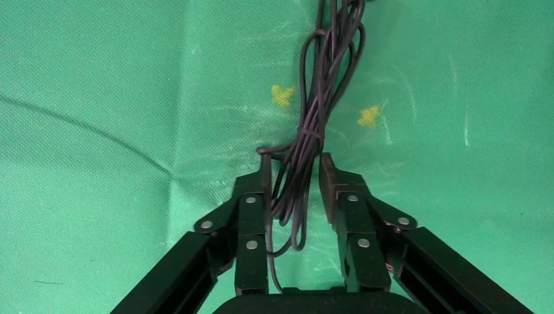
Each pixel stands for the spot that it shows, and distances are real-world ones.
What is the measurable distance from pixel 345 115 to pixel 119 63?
0.124 meters

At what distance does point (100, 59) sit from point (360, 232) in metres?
0.144

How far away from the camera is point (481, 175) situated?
19.5 cm

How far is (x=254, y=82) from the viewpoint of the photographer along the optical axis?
154 millimetres

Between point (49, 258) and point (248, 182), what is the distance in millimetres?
138

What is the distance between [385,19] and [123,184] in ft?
0.564

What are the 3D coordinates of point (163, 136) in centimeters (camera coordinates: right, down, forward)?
(-6.3, -1.3, 15.5)

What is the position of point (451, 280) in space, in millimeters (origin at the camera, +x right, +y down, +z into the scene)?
(45, 31, 73)

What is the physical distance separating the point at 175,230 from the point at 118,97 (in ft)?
0.269

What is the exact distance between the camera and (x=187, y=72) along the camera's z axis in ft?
0.485

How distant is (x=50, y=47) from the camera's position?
13.5 cm

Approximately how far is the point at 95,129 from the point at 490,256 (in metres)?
0.285

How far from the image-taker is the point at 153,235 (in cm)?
17.1

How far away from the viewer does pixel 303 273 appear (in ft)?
0.644

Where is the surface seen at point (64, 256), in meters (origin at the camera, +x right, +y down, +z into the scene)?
(-0.127, 0.057, 0.166)

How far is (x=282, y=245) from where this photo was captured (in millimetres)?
187

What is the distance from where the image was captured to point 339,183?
118 mm

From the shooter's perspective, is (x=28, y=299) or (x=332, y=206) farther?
(x=28, y=299)

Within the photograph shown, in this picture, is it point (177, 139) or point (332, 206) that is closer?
point (332, 206)

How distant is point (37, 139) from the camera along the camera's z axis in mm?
146
